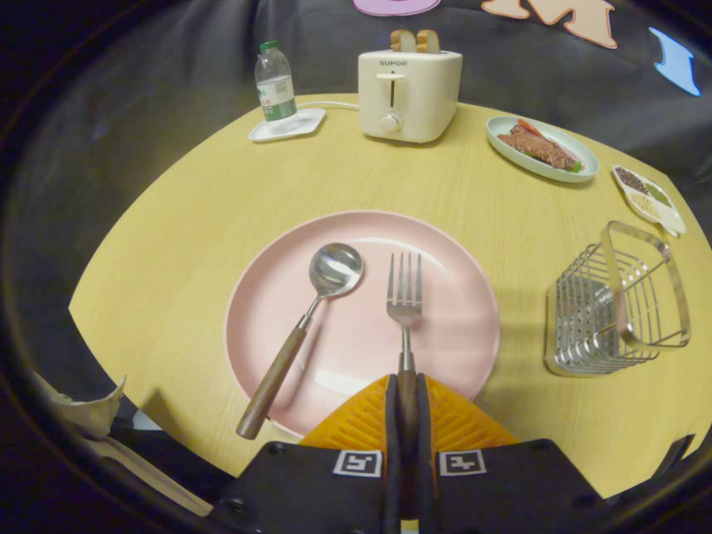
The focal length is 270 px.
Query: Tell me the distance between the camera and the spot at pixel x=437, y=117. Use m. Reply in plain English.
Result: The spot at pixel x=437, y=117 sits about 0.323 m away.
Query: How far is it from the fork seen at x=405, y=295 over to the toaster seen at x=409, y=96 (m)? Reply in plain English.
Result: Looks like 0.305 m.
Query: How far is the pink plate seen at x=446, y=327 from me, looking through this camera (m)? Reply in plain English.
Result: It's about 0.199 m away.
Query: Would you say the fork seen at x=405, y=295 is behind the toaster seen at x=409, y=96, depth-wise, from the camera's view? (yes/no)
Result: No.
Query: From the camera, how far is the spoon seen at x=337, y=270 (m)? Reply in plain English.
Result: I'd estimate 0.234 m.
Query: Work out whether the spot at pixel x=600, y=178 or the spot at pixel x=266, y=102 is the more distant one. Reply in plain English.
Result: The spot at pixel x=266, y=102 is further.
